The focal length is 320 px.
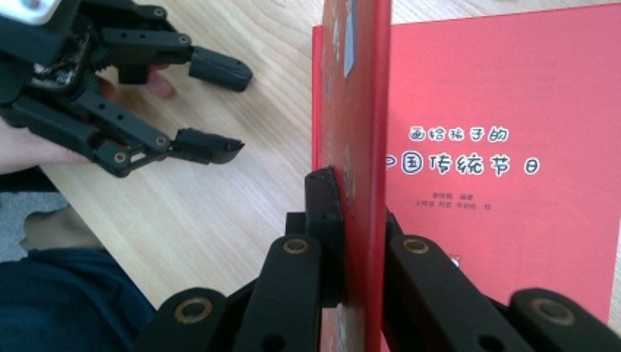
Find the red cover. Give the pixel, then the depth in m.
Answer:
(497, 110), 0.190 m

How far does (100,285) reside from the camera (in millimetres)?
317

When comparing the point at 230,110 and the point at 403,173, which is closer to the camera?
the point at 403,173

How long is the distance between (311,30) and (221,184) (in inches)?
5.13

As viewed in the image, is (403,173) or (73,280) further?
(73,280)

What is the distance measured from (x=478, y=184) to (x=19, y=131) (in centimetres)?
26.8

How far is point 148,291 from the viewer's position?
0.281 meters

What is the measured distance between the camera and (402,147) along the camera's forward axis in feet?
0.677

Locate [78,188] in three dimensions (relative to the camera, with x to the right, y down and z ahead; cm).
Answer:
(-21.5, 1.2, 29.3)

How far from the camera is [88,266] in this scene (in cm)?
32.6

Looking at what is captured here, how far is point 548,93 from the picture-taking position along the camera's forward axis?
7.19 inches

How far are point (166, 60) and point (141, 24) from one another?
0.082 ft

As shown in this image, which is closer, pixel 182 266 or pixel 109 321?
pixel 182 266

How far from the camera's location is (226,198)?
248mm

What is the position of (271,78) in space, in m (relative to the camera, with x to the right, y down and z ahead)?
(-0.027, -0.070, 0.228)

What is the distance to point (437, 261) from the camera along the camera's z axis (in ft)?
0.222

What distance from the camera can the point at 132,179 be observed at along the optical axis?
0.274 metres

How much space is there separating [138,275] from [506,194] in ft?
0.975
